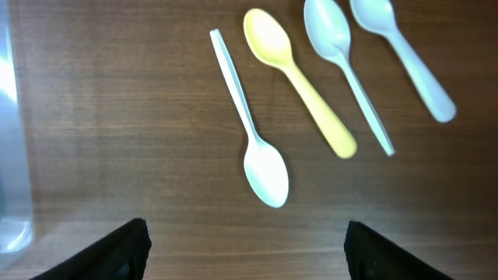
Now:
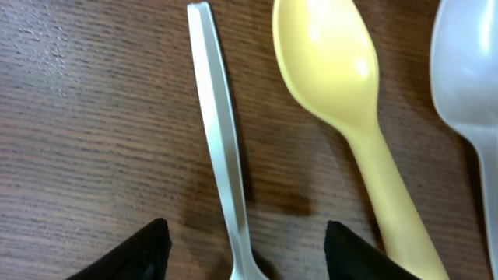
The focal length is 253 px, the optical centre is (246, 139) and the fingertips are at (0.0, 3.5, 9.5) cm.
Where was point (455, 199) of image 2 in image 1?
[341, 92]
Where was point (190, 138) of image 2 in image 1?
[220, 86]
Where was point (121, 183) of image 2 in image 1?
[192, 112]
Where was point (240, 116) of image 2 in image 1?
[239, 73]
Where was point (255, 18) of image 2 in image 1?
[237, 31]
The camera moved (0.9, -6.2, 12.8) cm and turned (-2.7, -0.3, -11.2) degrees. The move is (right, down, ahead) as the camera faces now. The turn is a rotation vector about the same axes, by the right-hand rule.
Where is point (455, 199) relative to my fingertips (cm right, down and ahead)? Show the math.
Same point in image 1: (341, 92)
Lens distortion: small
Corrected for the turn = (341, 92) rotated by (2.7, 0.3, 11.2) degrees = (352, 99)
Shift in x = 352 - 455 = -103 px
Pixels from centre = 352 - 246 = 106 px
Depth = (focal length * move right - pixels from centre * move ahead) / shift = (253 * 0.9 - 106 * 12.8) / (-103) = (227.7 - 1356.8) / (-103) = -1129.1 / (-103) = 11.0 cm
Right of the camera = (x - centre x) * depth / focal length = (455 - 246) * 11.0 / 253 = 9.1 cm
Down from the camera = (y - centre y) * depth / focal length = (199 - 139) * 11.0 / 253 = 2.6 cm
Offset = (right, down, depth) - fingertips = (9.1, 2.6, 11.0) - (0.0, 3.5, 9.5) = (9.1, -0.9, 1.5) cm
If I closed now, would that point be between the fingertips? no
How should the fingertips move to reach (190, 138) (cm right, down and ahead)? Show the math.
Same point in image 1: (220, 86)
Lens distortion: small
Corrected for the turn = (220, 86) rotated by (2.7, 0.3, 11.2) degrees = (233, 70)
Shift in y = 70 - 138 = -68 px
Pixels from centre = 70 - 139 = -69 px
Depth = (focal length * move down - pixels from centre * move ahead) / shift = (253 * (-6.2) - (-69) * 12.8) / (-68) = (-1568.6 - (-883.2)) / (-68) = -685.4 / (-68) = 10.1 cm
Right of the camera = (x - centre x) * depth / focal length = (190 - 246) * 10.1 / 253 = -2.2 cm
Down from the camera = (y - centre y) * depth / focal length = (138 - 139) * 10.1 / 253 = 0.0 cm
Offset = (right, down, depth) - fingertips = (-2.2, 0.0, 10.1) - (0.0, 3.5, 9.5) = (-2.2, -3.5, 0.6) cm
If I closed now, would that point be between the fingertips? no
